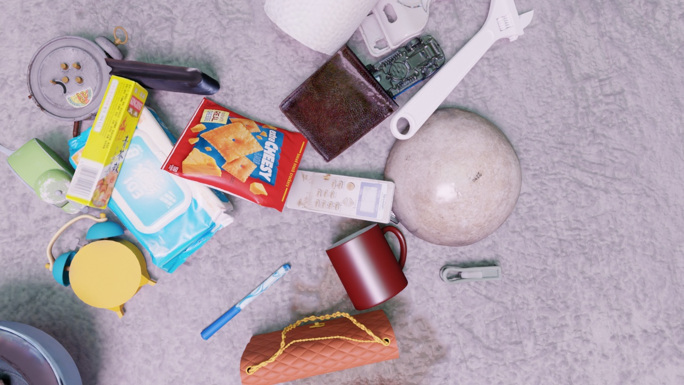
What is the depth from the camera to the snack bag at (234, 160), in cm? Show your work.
Edge pixels: (180, 134), (294, 177)
Actual size across the view ~ 14.8 cm
Size in the image = sqrt((294 - 180)**2 + (177 - 134)**2) = 122 px
Focal length ~ 490 px
Depth = focal length * actual size / size in the image = 490 * 14.8 / 122 = 59.4 cm
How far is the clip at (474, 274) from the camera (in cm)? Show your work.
Edge pixels: (439, 274), (501, 274)
Actual size across the view ~ 7.9 cm
Size in the image = 501 - 439 = 62 px
Depth = focal length * actual size / size in the image = 490 * 7.9 / 62 = 62.4 cm
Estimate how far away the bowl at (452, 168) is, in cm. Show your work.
Edge pixels: (452, 107), (452, 246)
Actual size across the view ~ 17.0 cm
Size in the image = 246 - 107 = 139 px
Depth = focal length * actual size / size in the image = 490 * 17.0 / 139 = 59.9 cm
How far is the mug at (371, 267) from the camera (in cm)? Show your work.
Edge pixels: (337, 275), (405, 240)
Actual size across the view ~ 9.5 cm
Size in the image = sqrt((405 - 337)**2 + (275 - 240)**2) = 76 px
Depth = focal length * actual size / size in the image = 490 * 9.5 / 76 = 61.2 cm
